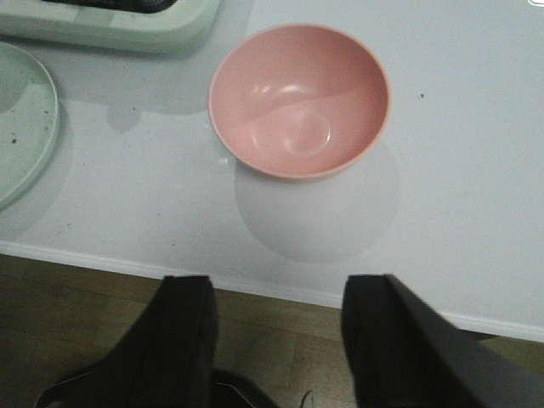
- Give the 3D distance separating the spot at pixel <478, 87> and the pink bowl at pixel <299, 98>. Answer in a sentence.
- The straight-line distance between the spot at pixel <478, 87> and the pink bowl at pixel <299, 98> is 15.8 cm.
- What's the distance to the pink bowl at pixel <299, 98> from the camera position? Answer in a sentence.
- The estimated depth of the pink bowl at pixel <299, 98> from the camera is 36.3 cm.
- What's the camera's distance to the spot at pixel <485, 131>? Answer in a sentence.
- The range from the camera to the spot at pixel <485, 131> is 35.3 cm.
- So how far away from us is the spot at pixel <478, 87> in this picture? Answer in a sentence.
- The distance from the camera to the spot at pixel <478, 87> comes out to 36.9 cm.
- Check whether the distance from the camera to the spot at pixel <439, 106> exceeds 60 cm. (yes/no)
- no
